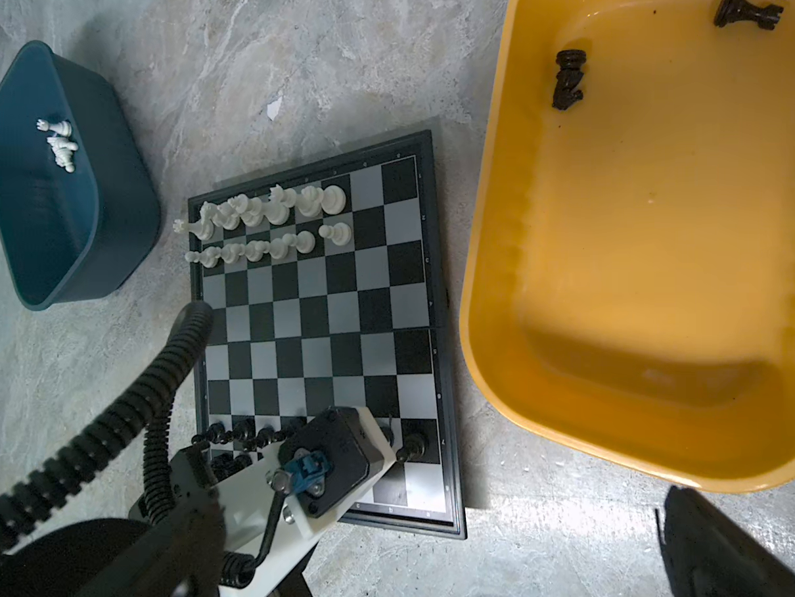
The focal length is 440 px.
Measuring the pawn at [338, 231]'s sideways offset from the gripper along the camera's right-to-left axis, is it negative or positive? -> positive
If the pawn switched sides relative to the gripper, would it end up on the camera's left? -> no
